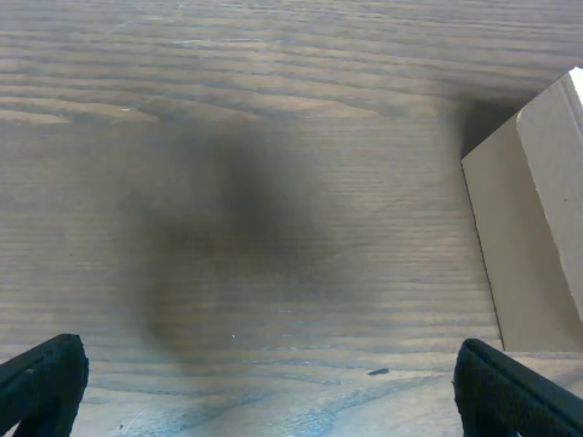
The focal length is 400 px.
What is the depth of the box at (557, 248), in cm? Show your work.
Actual size ≈ 13.8 cm
Edges: (557, 81), (557, 350)
Size in pixels = 350 - 81 = 269 px
Depth = focal length · actual size / size in pixels = 400 · 13.8 / 269 = 20.5 cm
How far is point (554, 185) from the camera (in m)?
0.201
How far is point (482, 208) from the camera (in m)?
0.265
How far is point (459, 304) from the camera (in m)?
0.255
